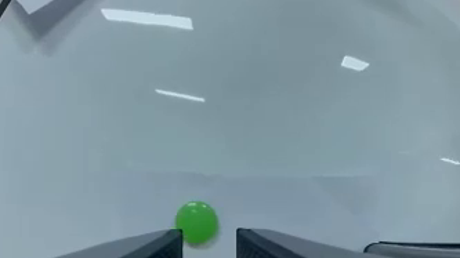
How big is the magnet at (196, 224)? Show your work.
Actual span ~ 3.0 cm
Opposite edges: (174, 224), (217, 224)
Apparent span = 217 - 174 = 43 px
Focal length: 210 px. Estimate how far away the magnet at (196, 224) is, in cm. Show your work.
Depth = focal length * actual span / apparent span = 210 * 3.0 / 43 = 14.7 cm
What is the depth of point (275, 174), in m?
0.153
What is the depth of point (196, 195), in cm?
14.8
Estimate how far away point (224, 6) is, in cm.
18.2
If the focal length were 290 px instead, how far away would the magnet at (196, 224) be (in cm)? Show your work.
Depth = focal length * actual span / apparent span = 290 * 3.0 / 43 = 20.2 cm
